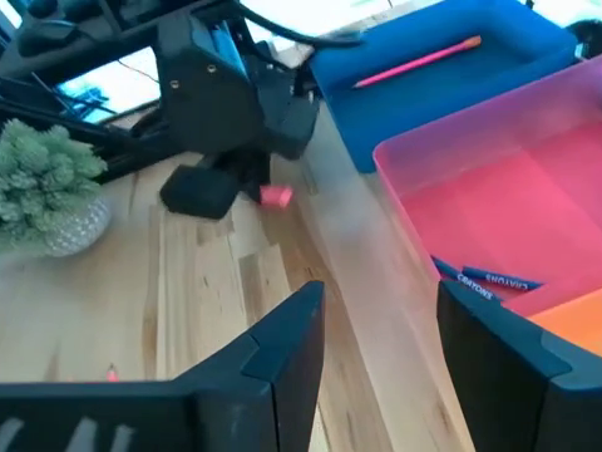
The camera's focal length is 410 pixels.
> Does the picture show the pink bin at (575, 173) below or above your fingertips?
above
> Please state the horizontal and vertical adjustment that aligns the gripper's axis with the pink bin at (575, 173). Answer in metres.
right by 0.203 metres, then down by 0.031 metres
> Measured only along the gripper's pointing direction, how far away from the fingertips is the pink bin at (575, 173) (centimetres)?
around 27.8 centimetres
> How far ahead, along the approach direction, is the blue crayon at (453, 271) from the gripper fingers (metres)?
around 0.211 metres
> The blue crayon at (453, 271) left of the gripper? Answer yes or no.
no
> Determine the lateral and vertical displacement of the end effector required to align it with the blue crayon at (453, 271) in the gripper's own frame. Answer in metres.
right by 0.078 metres, then down by 0.100 metres
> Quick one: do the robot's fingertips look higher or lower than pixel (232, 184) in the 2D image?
lower
